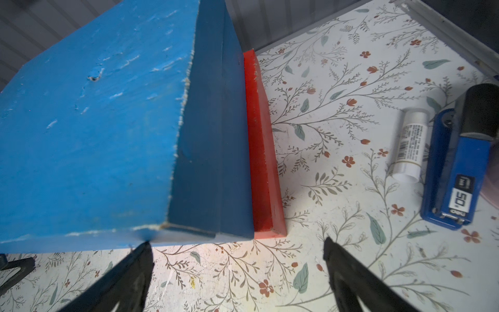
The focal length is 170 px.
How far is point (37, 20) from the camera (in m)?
0.370
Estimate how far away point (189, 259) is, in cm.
29.4
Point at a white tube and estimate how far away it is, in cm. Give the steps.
Location: (414, 128)
Endpoints: (404, 182), (417, 108)
Apparent size = sqrt((417 - 404)**2 + (182 - 108)**2) = 75 px
True size ~ 9.9 cm
Depth = focal length * true size / apparent size = 170 * 9.9 / 75 = 22.4 cm
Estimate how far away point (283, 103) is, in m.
0.361
